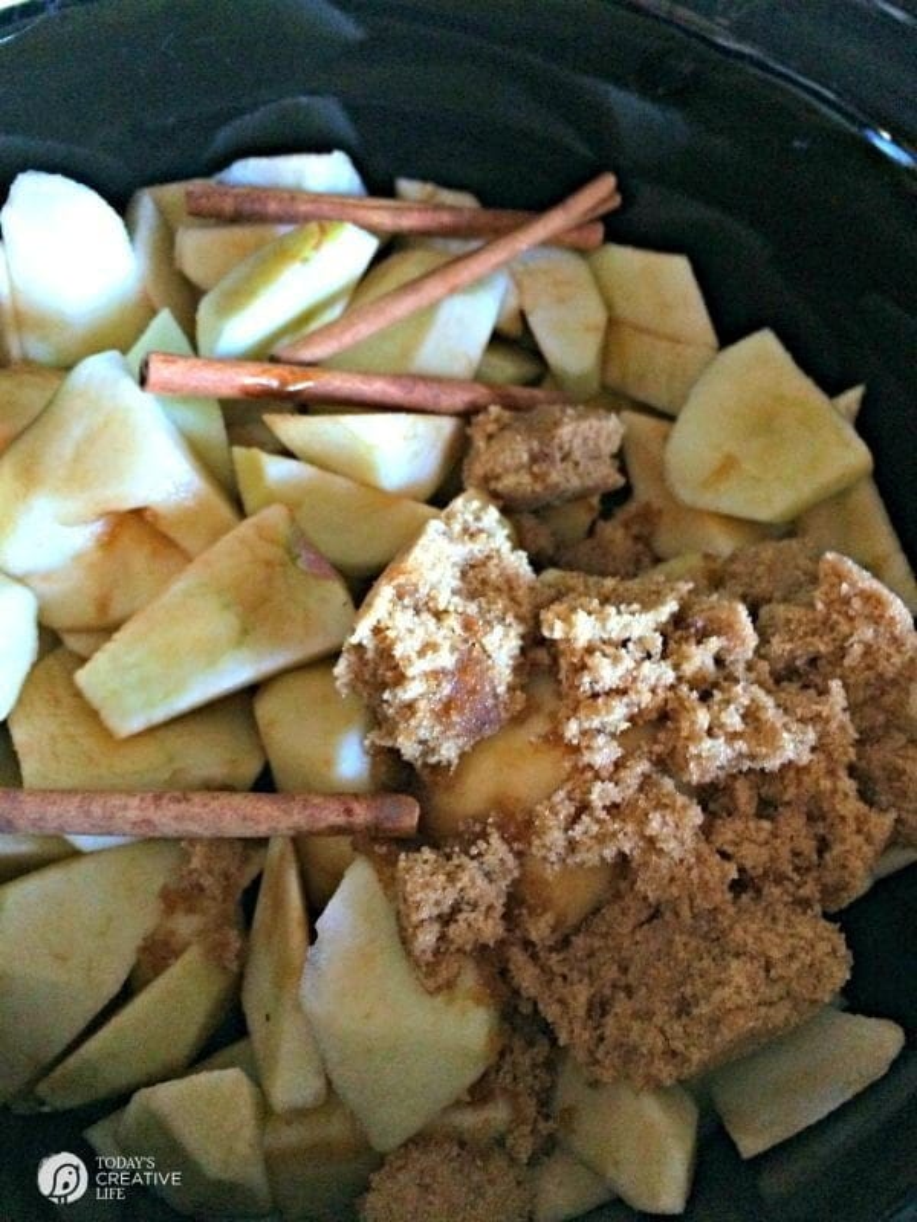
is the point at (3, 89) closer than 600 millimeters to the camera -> yes
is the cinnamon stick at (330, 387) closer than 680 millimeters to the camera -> yes
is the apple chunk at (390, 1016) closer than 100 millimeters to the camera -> no
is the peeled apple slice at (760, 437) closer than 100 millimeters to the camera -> no
